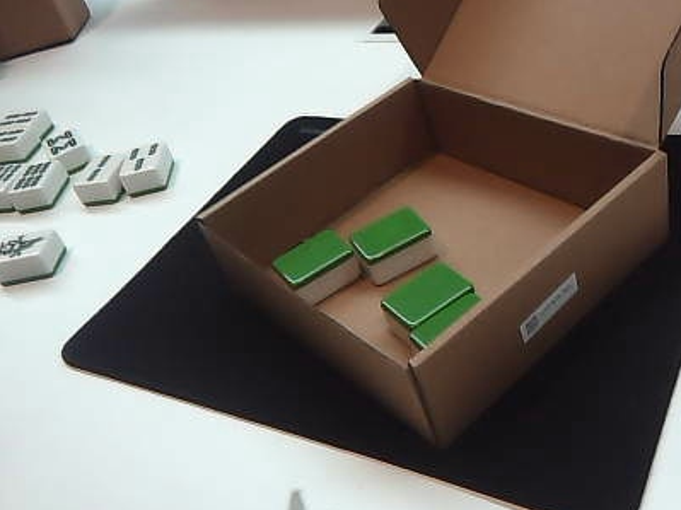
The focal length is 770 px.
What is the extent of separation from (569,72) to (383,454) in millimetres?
253

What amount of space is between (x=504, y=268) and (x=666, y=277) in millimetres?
90

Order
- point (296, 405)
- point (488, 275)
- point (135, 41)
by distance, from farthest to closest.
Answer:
point (135, 41), point (488, 275), point (296, 405)

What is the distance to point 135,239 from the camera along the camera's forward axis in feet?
1.96

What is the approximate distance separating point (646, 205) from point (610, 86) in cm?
8.2

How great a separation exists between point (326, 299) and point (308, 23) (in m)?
0.46

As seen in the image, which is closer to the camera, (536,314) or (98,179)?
(536,314)

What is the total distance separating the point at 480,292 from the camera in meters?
0.44

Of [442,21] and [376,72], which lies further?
[376,72]

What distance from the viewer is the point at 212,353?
470mm

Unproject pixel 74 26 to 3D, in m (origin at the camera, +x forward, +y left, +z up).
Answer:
(1.008, 0.337, 0.291)

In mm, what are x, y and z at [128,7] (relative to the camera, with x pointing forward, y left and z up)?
(1044, 279, 327)

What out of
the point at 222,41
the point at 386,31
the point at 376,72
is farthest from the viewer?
the point at 222,41

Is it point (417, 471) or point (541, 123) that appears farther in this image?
point (541, 123)

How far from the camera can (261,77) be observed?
76.3cm

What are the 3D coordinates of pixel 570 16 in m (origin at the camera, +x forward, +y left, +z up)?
(0.472, -0.143, 0.148)

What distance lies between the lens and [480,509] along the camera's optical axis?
34.3 centimetres

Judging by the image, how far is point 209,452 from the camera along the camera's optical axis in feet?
1.36

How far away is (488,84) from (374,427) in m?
0.24

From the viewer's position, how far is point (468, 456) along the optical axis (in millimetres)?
363

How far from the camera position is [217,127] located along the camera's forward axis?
704mm

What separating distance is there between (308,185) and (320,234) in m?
0.04

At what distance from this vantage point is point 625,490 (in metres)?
0.33
